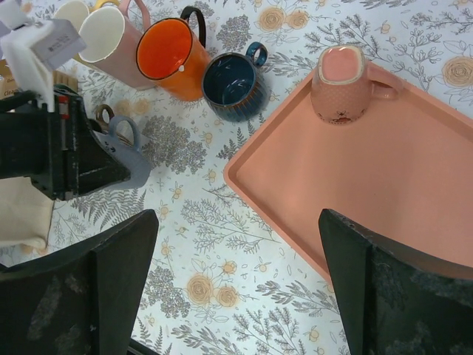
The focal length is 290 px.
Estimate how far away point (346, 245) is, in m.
0.113
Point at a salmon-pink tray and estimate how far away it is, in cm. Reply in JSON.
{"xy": [393, 169], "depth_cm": 33.6}
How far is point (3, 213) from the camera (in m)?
0.463
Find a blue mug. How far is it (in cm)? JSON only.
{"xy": [235, 92], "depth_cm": 42.9}
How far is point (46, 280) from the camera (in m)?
0.067
